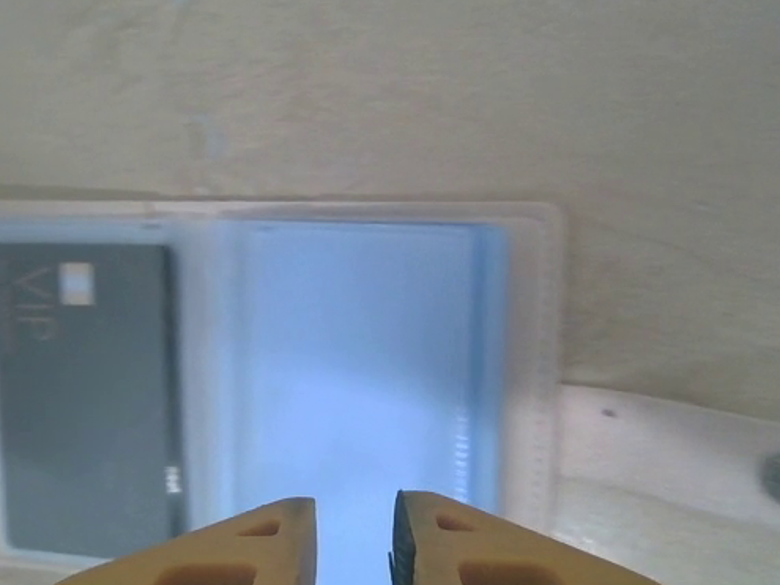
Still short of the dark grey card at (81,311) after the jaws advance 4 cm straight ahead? Yes.
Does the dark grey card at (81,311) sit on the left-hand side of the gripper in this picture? Yes.
